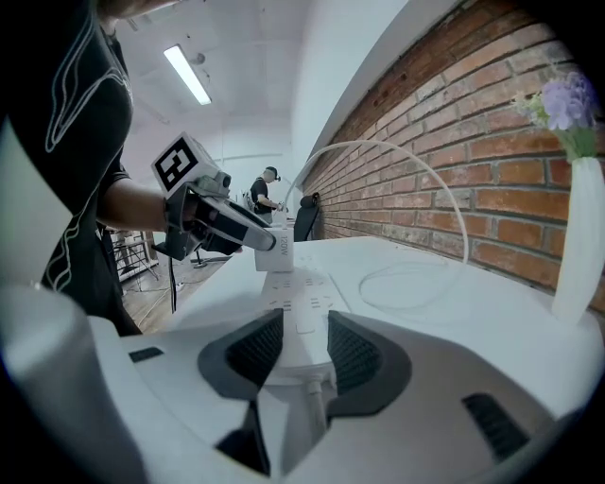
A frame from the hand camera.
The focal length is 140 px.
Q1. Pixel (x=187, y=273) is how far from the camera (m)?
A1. 2.13 meters

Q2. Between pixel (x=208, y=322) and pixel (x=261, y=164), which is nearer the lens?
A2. pixel (x=208, y=322)

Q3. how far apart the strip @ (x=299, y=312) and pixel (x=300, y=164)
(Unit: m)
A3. 1.95 meters

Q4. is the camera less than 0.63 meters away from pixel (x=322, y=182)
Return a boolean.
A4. false

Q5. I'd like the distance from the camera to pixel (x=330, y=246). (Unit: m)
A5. 0.51 meters

